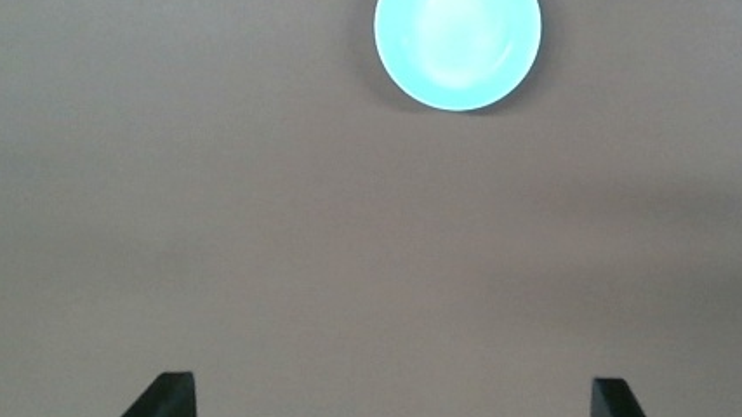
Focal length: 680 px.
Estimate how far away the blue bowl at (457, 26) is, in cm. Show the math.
Actual size ~ 12.4 cm
Edges: (374, 26), (541, 26)
Size in pixels = 541 - 374 = 167 px
Depth = focal length * actual size / size in pixels = 680 * 12.4 / 167 = 50.5 cm
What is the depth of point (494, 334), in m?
0.57
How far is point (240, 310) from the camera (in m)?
0.57
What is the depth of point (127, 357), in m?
0.58
